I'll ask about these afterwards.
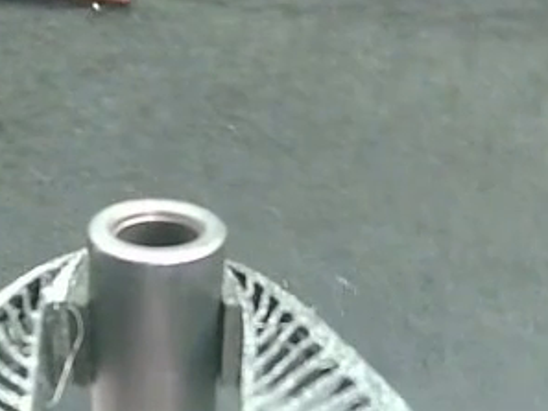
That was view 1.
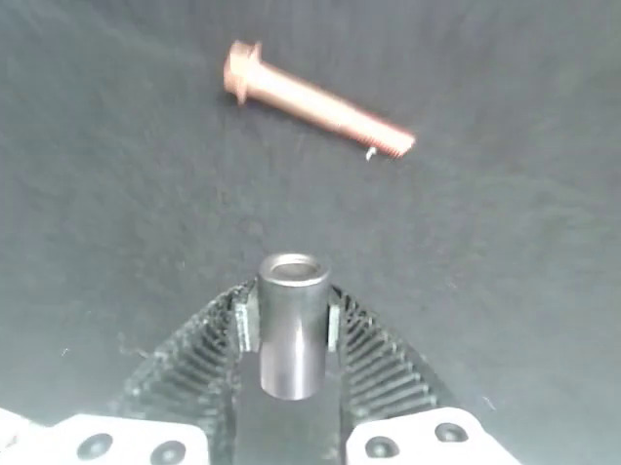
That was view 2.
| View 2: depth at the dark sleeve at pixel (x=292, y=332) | 12 cm |
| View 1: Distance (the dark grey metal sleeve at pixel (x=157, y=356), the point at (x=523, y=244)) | 22 cm |
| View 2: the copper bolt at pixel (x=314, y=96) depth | 18 cm |
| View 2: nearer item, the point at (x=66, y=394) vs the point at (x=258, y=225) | the point at (x=258, y=225) |
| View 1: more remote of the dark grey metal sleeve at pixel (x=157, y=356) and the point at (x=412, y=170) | the point at (x=412, y=170) |
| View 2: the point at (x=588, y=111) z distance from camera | 18 cm |
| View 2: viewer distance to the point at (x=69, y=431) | 7 cm |
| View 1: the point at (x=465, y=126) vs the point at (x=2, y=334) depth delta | 22 cm |
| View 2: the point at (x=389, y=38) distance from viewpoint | 18 cm |
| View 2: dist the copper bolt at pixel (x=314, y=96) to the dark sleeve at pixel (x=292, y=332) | 10 cm |
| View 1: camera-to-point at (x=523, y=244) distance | 31 cm |
